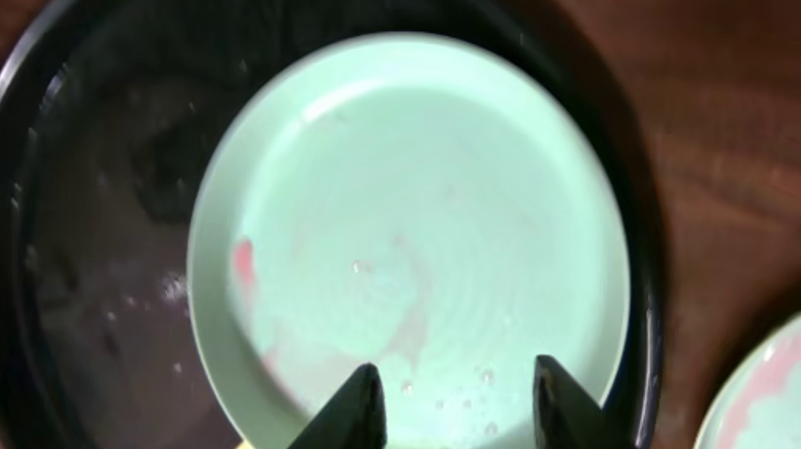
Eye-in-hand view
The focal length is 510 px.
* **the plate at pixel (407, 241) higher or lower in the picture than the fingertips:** higher
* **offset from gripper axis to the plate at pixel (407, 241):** left: 0.6 in, down: 1.3 in
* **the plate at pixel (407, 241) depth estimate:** 8.8 in
